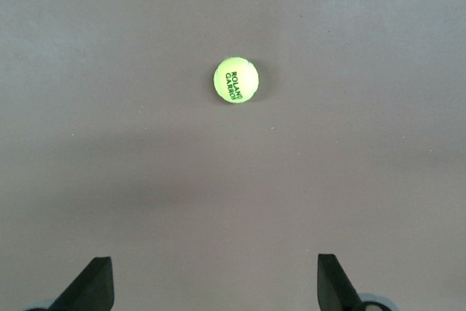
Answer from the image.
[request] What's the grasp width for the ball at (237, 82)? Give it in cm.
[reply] 6.8 centimetres
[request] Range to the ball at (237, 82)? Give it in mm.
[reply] 513 millimetres
